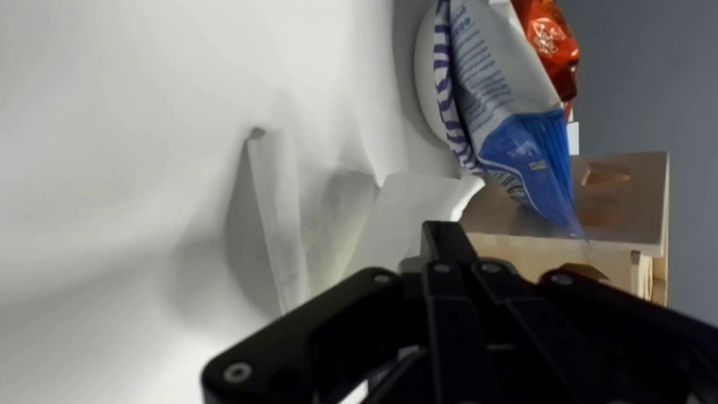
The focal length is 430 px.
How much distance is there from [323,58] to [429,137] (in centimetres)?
11.9

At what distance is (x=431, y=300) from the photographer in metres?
0.104

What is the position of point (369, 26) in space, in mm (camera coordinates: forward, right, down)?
(250, 6, -102)

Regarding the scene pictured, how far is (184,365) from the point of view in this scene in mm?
156

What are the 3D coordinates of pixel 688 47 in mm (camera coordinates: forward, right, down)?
(832, 643, -302)

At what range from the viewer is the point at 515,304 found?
10.2cm

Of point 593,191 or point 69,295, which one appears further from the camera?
point 593,191

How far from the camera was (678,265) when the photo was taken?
99.8 centimetres

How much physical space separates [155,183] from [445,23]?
18.5 cm

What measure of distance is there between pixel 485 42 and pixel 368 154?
0.088 metres

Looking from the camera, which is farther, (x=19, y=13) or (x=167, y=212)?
(x=167, y=212)

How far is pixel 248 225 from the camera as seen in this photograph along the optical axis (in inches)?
7.04

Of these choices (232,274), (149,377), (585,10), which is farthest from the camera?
(585,10)

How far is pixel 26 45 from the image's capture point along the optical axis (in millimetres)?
118

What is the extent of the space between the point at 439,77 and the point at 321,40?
0.074 metres

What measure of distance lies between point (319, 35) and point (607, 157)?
0.291 metres

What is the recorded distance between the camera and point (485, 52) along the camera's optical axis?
0.761 ft

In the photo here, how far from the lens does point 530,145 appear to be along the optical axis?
22.6cm

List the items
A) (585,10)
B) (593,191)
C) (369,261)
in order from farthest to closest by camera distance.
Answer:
(585,10) > (593,191) > (369,261)

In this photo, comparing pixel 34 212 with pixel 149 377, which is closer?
pixel 34 212

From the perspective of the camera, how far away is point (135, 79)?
0.461 ft

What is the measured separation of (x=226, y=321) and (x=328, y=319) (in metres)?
0.084

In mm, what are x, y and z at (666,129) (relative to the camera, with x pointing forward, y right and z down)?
(903, 651, -154)
